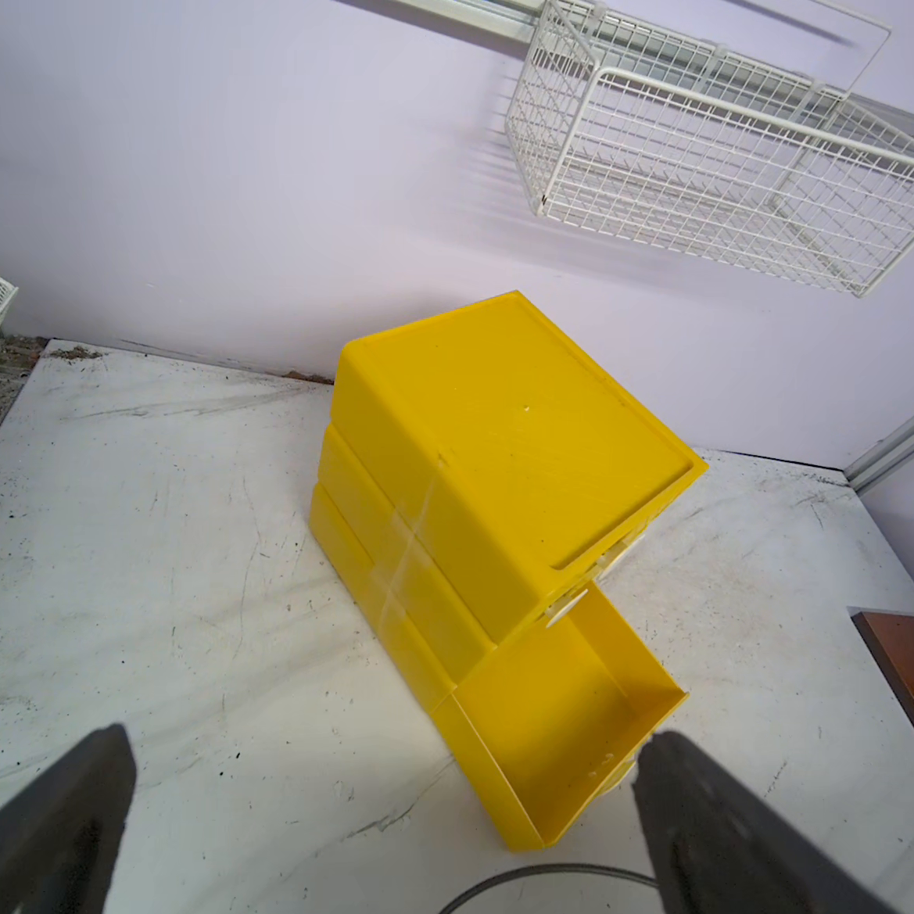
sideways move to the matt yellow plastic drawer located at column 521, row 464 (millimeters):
right: 83
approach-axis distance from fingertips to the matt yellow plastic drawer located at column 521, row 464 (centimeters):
23.7
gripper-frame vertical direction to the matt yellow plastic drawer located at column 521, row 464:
down
